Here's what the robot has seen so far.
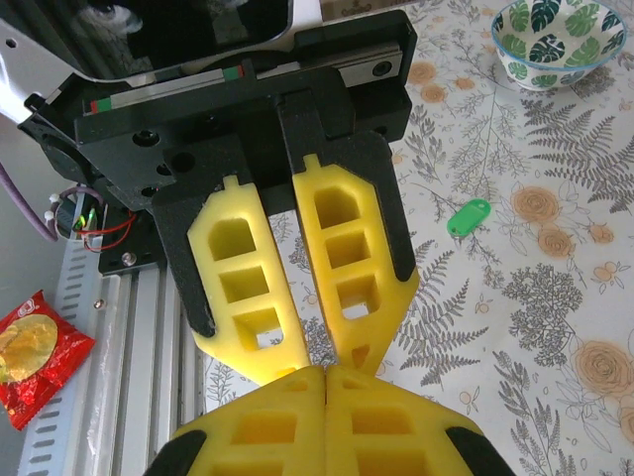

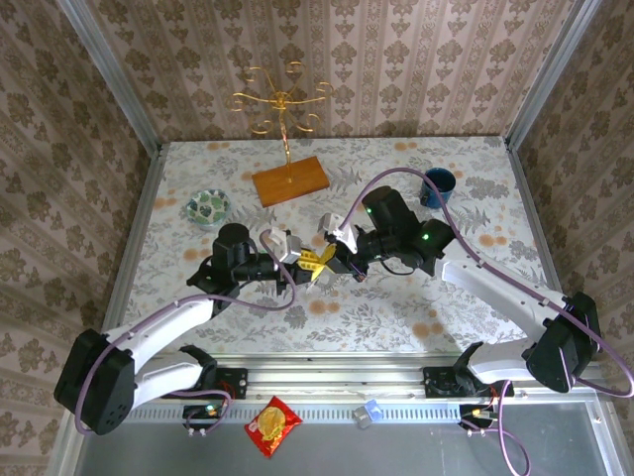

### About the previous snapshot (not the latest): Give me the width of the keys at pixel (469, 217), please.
21 millimeters.

